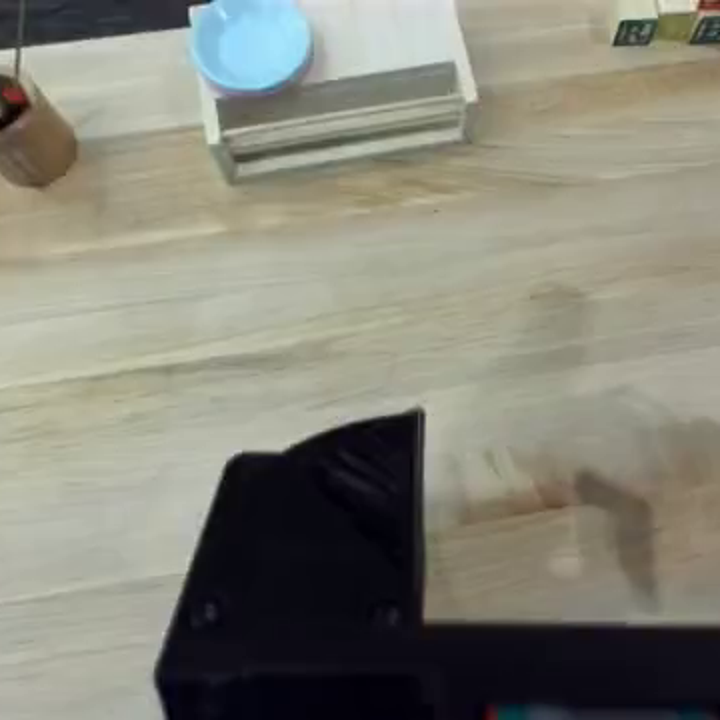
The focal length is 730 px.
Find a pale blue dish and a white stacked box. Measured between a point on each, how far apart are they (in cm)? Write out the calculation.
Pale blue dish: pixel (253, 47), depth ~ 48.7 cm
White stacked box: pixel (339, 99), depth ~ 50.6 cm
Difference in the image plane ~ 6.2 cm
Depth difference = 50.6 - 48.7 = 1.9 cm
Straight-line distance = sqrt(difference in the image plane**2 + depth difference**2) = sqrt(6.2**2 + 1.9**2) = 6.5 cm
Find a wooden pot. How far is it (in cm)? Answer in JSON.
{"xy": [21, 133], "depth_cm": 48.3}
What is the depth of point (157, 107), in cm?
55.0
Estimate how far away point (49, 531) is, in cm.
46.5
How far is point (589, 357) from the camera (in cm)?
50.2
